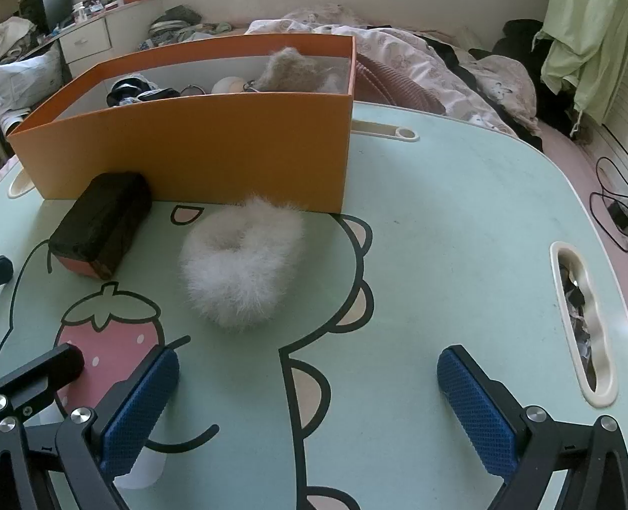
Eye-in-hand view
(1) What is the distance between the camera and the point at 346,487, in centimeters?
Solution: 8.1 centimeters.
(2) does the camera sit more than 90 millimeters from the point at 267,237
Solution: Yes.
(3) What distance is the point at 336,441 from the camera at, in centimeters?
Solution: 9.2 centimeters.
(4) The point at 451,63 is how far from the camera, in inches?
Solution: 23.2 inches.
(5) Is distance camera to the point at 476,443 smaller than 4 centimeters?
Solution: No.
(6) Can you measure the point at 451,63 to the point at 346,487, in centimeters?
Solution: 80.9 centimeters.
